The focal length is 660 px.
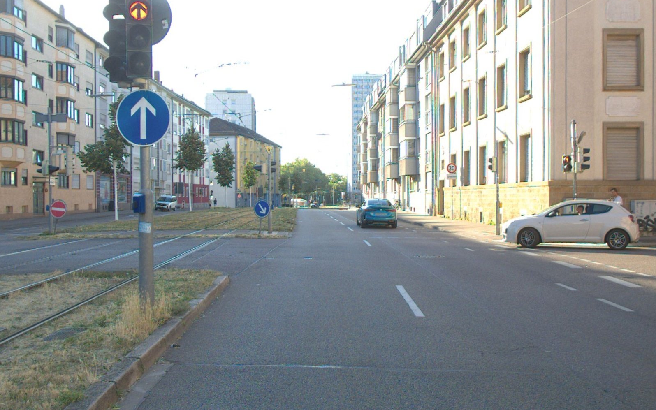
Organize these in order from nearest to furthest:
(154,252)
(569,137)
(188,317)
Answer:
(188,317) < (154,252) < (569,137)

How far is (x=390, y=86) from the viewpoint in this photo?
63324mm

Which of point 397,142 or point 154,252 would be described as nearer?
point 154,252

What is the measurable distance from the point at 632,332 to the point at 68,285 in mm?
8604

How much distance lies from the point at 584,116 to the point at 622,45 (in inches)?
121

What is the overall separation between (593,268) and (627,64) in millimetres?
14050

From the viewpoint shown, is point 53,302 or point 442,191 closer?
point 53,302

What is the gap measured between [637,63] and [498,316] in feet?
67.1

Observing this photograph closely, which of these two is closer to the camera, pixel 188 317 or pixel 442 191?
pixel 188 317

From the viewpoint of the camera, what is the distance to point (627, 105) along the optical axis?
25290mm

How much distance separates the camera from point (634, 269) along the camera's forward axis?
14086 millimetres

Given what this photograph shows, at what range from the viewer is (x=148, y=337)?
6.62m

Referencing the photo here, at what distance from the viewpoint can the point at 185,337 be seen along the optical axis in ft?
23.6

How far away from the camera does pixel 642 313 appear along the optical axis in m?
8.99

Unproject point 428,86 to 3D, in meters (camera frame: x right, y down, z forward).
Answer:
(7.28, -8.18, 48.24)

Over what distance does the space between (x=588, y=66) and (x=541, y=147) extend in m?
3.37

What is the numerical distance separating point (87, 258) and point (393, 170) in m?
49.3

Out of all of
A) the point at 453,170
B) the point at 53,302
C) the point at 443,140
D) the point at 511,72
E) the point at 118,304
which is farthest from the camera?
the point at 443,140

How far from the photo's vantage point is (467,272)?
44.7 ft

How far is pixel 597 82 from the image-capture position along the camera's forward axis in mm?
25275

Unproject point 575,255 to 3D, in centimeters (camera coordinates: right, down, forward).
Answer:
(637, 125, 1718)

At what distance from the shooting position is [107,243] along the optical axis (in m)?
21.1

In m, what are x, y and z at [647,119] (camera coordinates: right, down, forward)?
(12.16, -3.12, 25.35)
